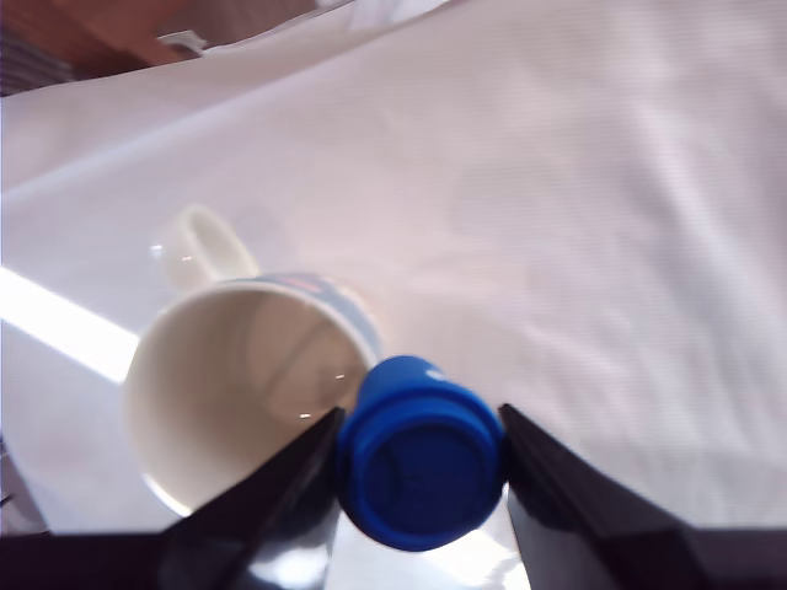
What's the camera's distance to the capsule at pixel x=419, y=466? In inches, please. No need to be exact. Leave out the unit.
4
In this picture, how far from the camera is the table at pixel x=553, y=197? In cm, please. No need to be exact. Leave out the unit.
24
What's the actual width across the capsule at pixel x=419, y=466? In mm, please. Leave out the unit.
33
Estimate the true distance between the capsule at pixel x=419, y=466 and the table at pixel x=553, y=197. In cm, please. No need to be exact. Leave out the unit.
17
